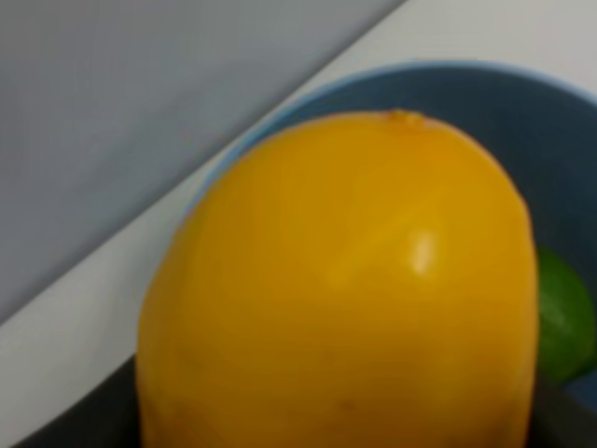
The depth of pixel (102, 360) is 0.283 m.
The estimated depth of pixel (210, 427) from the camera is 0.071 m.
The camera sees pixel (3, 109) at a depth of 0.242 m.
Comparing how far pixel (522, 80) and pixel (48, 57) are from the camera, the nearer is pixel (522, 80).
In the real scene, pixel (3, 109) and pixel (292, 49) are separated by 0.161 m, point to point.
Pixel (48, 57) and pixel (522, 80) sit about 0.191 m from each other.
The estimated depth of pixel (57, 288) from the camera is 0.299 m.
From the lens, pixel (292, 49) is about 0.333 m away.
